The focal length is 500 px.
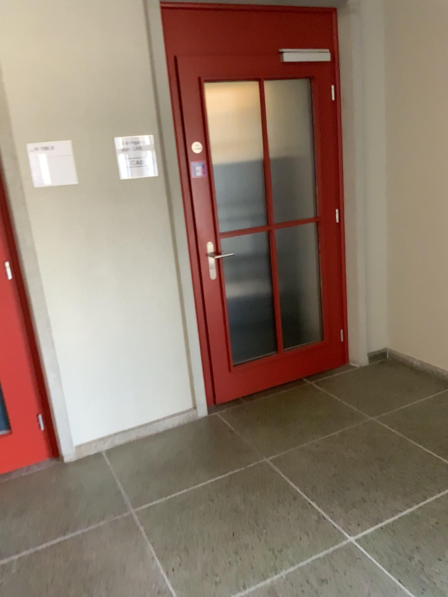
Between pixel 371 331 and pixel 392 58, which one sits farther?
pixel 371 331

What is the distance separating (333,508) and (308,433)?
635mm

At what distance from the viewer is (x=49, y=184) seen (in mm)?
2527

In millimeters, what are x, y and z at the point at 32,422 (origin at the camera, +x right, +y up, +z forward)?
(-1060, -725, 2791)

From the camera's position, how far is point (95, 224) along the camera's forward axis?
2.68 m

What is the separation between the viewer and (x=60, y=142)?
2.52m

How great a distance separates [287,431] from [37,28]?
2.45 m

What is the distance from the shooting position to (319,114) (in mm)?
3246

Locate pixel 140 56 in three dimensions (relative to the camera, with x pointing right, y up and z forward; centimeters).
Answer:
(-43, 123, 261)

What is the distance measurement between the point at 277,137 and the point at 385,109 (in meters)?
0.74

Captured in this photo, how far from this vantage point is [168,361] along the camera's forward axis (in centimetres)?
302

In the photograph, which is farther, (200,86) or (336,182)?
(336,182)

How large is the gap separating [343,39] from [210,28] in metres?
0.86

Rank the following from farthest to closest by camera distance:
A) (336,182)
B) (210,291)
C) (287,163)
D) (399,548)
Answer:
(287,163), (336,182), (210,291), (399,548)

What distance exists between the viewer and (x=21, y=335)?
2.67 meters

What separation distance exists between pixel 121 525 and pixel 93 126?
6.36 feet

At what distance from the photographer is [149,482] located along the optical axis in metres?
2.53

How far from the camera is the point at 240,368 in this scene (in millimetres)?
3330

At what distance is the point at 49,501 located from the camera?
2455 mm

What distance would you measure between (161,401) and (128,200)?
1.21 m

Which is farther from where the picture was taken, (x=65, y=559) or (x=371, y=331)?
(x=371, y=331)

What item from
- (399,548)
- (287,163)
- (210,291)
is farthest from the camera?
(287,163)

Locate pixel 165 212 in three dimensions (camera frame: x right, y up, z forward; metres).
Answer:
(-0.32, 0.45, 2.83)
